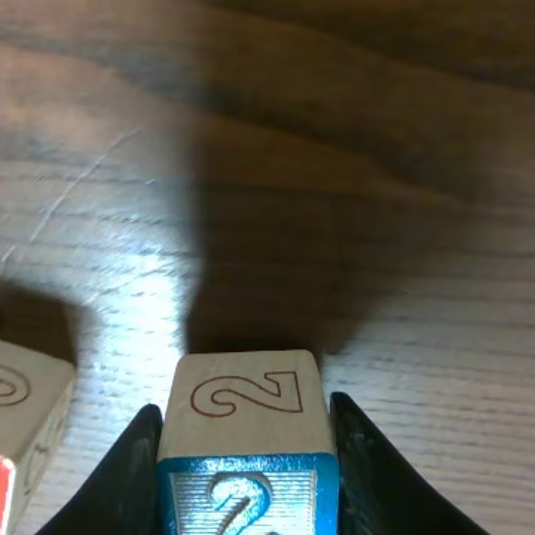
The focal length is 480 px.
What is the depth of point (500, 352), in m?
0.10
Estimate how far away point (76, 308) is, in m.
0.11
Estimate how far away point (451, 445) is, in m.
0.11
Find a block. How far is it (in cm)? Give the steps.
Location: (248, 473)
Edges: (159, 442), (333, 442)
Size in pixels = 333 − 159 = 174 px
True size ≈ 2.9 cm
Distance = focal length × true size / size in pixels = 480 × 2.9 / 174 = 8.0 cm
